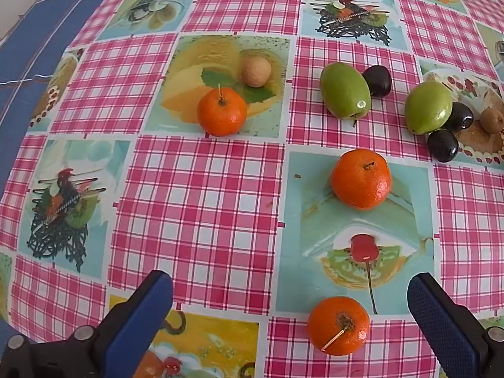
1. Which of the small orange at column 361, row 180 or the pale round fruit at column 256, row 72 has the larger y coordinate if y increases downward in the image?
the small orange
2. Rotate the picture 270 degrees clockwise. Does the brown kiwi-like fruit at column 491, row 118 end up below or above the pale round fruit at column 256, row 72?
above
3. If something struck the brown kiwi-like fruit at column 491, row 118 on its left as seen in the photo, would the brown kiwi-like fruit at column 491, row 118 move toward the middle or the edge of the frame?
the edge
4. If the items were listed from top to bottom as they appear in the image, would the brown kiwi-like fruit at column 491, row 118 come after the small orange at column 361, row 180?
no
5. If the pale round fruit at column 256, row 72 were stacked directly on top of the small orange at column 361, row 180, which way would the pale round fruit at column 256, row 72 have to shift sideways in the image: left or right?
right
